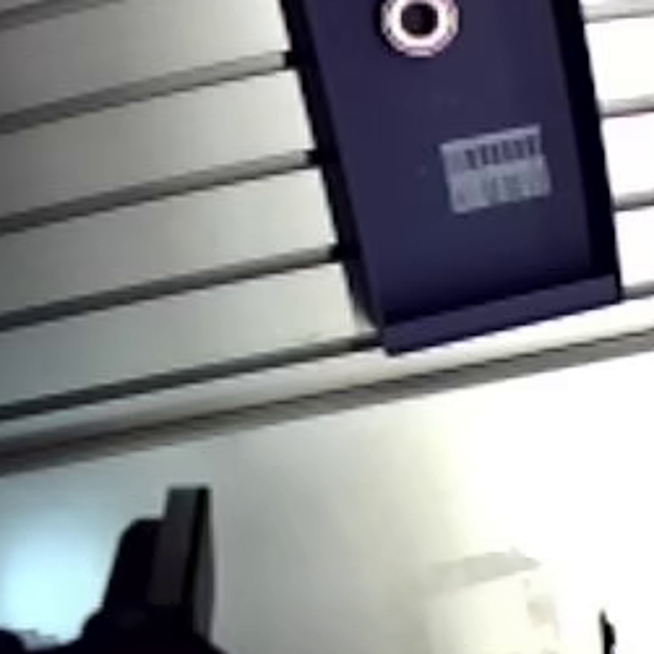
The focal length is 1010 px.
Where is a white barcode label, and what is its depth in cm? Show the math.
Location: (496, 165)
Opposite edges: (488, 133), (503, 205)
Size in pixels = √((503 − 488)² + (205 − 133)²) = 74 px
True size ≈ 3.6 cm
Depth = focal length × true size ÷ size in pixels = 1010 × 3.6 ÷ 74 = 49.1 cm
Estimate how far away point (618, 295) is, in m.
0.479
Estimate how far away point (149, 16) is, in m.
0.445
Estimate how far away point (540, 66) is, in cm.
45.4
